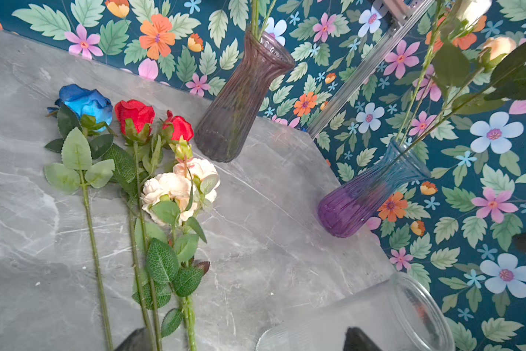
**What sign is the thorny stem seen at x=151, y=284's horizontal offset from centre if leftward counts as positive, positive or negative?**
positive

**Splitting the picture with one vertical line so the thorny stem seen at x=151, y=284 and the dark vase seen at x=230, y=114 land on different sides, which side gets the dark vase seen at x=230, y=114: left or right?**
right

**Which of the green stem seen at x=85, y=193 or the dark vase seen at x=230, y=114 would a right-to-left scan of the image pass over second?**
the green stem

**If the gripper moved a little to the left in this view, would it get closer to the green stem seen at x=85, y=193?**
yes

